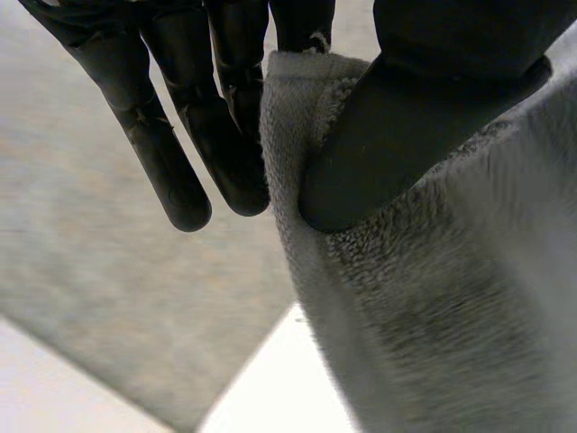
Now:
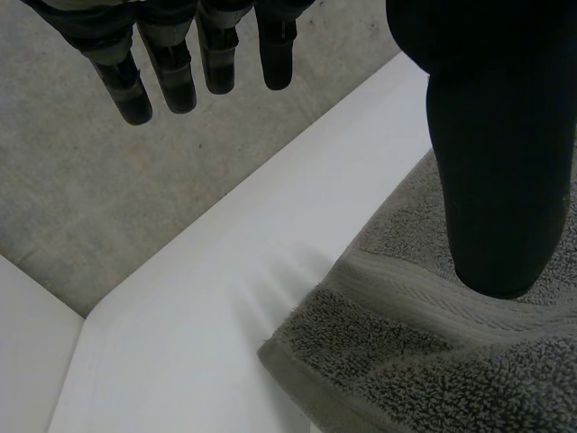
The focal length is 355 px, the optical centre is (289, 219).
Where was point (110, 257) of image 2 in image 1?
[205, 378]
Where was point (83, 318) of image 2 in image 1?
out of view
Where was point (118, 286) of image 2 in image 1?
[216, 405]
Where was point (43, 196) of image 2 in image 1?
[144, 334]
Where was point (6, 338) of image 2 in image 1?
out of view
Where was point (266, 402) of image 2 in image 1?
out of view
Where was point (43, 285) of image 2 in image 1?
[152, 416]
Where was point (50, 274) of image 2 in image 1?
[156, 405]
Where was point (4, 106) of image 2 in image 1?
[108, 266]
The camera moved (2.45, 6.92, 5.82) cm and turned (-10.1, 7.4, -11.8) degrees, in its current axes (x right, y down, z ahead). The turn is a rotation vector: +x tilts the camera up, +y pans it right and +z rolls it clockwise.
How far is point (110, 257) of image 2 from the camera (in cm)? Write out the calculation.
In image 1: (205, 378)
Lens distortion: small
Without the rotation = (205, 378) rotated by (10.1, -7.4, 11.8) degrees = (137, 289)
Shift in y = 289 - 257 = 32 px
Pixels from centre = 289 - 219 = 70 px
Depth = (focal length · move down - pixels from centre · move ahead) / shift = (355 · 6.92 - 70 · 5.82) / 32 = (2456.6 - 407.4) / 32 = 2049.2 / 32 = 64.0 cm
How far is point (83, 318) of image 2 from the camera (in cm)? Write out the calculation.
In image 1: out of view, so can't triangulate
Depth by eye ≈ 61.6 cm
